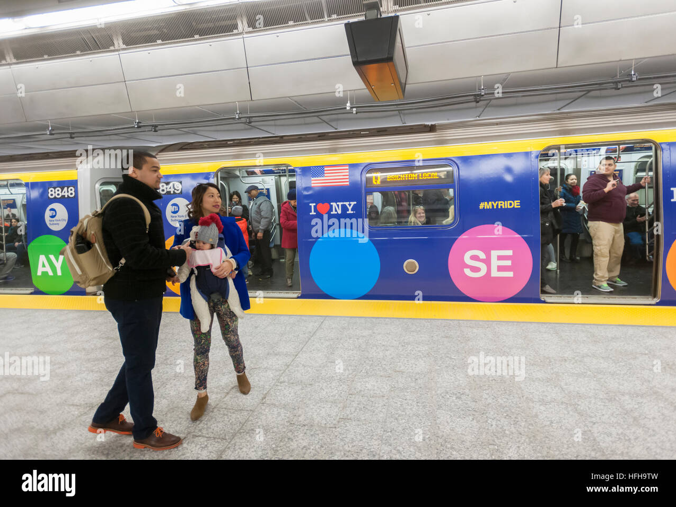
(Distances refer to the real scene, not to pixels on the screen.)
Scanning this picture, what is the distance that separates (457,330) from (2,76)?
7.97m

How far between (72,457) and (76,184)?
4732 millimetres

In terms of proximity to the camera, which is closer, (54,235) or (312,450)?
(312,450)

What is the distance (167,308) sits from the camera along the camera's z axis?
5.67 meters

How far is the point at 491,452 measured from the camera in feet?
7.42

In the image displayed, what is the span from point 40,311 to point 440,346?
5878mm

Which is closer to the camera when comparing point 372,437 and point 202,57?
point 372,437

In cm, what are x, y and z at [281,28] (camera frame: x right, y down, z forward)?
(-75, -299, 508)

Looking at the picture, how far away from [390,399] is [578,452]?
1230mm

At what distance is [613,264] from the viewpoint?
5.12 metres

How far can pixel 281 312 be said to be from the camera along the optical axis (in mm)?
5285

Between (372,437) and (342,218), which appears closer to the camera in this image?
(372,437)

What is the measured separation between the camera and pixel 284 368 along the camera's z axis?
141 inches

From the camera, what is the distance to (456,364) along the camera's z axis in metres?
3.51

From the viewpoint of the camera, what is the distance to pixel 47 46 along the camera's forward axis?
574cm

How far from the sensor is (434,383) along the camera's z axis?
124 inches

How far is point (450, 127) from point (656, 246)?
2689mm

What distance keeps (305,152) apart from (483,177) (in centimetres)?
228

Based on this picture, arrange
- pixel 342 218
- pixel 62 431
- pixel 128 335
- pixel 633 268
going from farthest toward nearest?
pixel 633 268 → pixel 342 218 → pixel 62 431 → pixel 128 335

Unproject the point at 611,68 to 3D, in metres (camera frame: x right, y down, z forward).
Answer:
(3.86, -2.61, 5.37)

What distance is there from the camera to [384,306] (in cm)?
500

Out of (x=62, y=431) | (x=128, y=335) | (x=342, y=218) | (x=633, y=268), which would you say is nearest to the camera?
(x=128, y=335)
